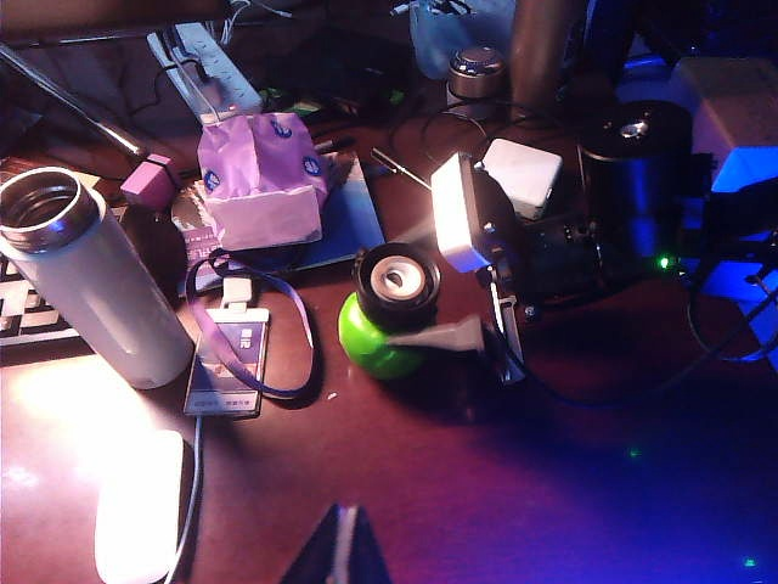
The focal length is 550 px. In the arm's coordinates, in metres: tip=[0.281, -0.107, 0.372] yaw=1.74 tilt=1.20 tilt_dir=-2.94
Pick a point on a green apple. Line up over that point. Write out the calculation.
Green apple: pixel (370, 344)
Going straight down, the gripper lands: below the image
Error right in the image ≈ -0.037 m
Error up in the image ≈ 0.211 m
Image right, in the arm's axes = (cos(yaw), sin(yaw)) = (cos(1.74), sin(1.74)) = (-0.168, 0.986)
Image up, in the arm's axes = (-sin(yaw), cos(yaw)) = (-0.986, -0.168)
Move = error right · image right + error up · image up = -0.037 · (-0.168, 0.986) + 0.211 · (-0.986, -0.168) = (-0.202, -0.072) m
Target = tip + move = (0.281, -0.107) + (-0.202, -0.072) = (0.079, -0.179) m
Distance to move = √((-0.202)² + (-0.072)²) = 0.214 m
Lined up before moving (within 0.02 m)? 0.214 ≥ 0.02, so no
